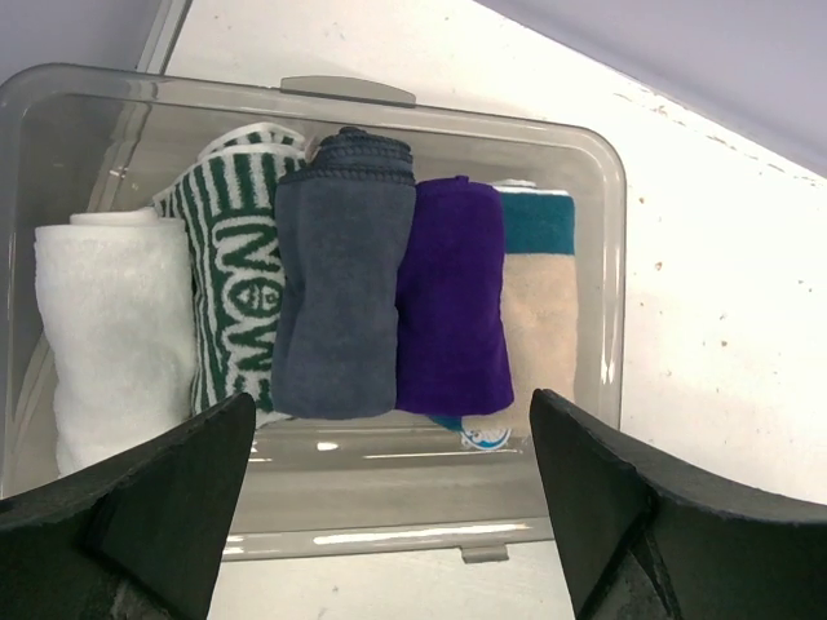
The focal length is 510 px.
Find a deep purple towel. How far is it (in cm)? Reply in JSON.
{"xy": [452, 361], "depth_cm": 32.0}
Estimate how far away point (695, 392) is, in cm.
49.7
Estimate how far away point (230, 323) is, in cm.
31.9
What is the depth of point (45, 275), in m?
0.292
